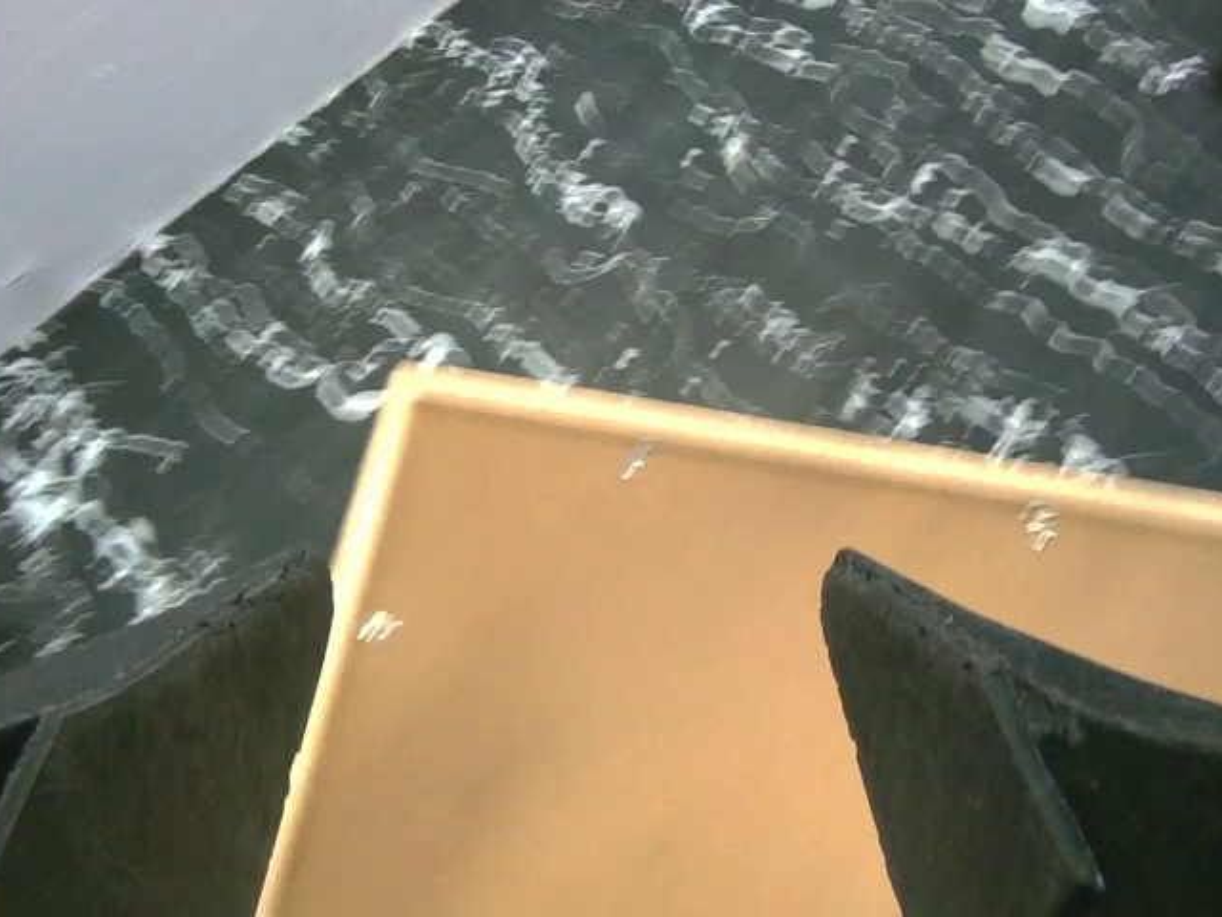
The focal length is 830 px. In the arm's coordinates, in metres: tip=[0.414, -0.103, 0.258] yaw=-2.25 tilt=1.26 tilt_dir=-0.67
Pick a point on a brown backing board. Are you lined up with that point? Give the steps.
Brown backing board: pixel (575, 759)
Where the gripper would land, going straight down: (594, 706)
Offset right in the picture ≈ -0.008 m
Offset up in the picture ≈ -0.023 m
Picture right, in the arm's axes = (cos(yaw), sin(yaw)) = (cos(-2.25), sin(-2.25)) = (-0.628, -0.778)
Picture up, in the arm's axes = (-sin(yaw), cos(yaw)) = (0.778, -0.628)
Move = offset right · picture right + offset up · picture up = -0.008 · (-0.628, -0.778) + (-0.023) · (0.778, -0.628) = (-0.013, 0.021) m
Goal = tip + move = (0.414, -0.103) + (-0.013, 0.021) = (0.401, -0.082) m
Length of the move = √((-0.013)² + 0.021²) = 0.025 m
Lined up (within 0.02 m)? 0.025 ≥ 0.02, so no
